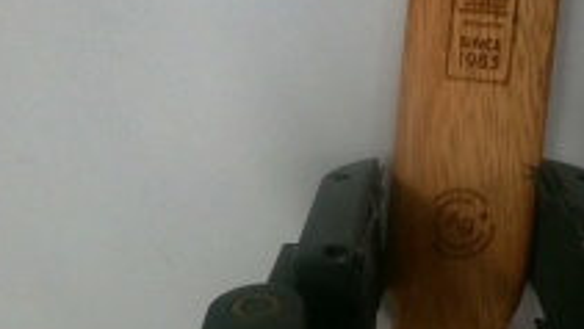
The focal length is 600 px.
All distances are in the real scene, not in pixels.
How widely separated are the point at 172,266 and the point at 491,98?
0.068m

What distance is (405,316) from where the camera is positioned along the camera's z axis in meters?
0.089

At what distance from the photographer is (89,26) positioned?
0.388 feet

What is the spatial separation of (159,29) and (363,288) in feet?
0.218

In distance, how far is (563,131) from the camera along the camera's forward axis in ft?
0.336

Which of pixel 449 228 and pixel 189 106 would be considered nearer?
pixel 449 228

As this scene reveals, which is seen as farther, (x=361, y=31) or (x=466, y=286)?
(x=361, y=31)

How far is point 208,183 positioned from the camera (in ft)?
0.382

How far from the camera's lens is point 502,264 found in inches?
3.36

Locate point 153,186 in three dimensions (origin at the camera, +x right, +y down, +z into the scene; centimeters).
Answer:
(-2.5, 0.4, 11.9)

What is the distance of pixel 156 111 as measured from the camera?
117 millimetres

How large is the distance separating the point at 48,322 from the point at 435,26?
0.093 m

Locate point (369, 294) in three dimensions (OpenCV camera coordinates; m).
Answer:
(0.010, 0.017, 0.077)

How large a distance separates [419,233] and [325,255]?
2.0 centimetres

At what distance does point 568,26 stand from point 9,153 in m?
0.106

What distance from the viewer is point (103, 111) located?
0.119 metres

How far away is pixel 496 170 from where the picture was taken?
8.5 centimetres

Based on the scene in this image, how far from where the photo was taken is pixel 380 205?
0.286 ft

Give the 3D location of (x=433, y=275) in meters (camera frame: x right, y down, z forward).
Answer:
(0.021, 0.016, 0.087)

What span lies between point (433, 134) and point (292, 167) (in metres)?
0.034

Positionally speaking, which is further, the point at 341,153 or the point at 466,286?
the point at 341,153
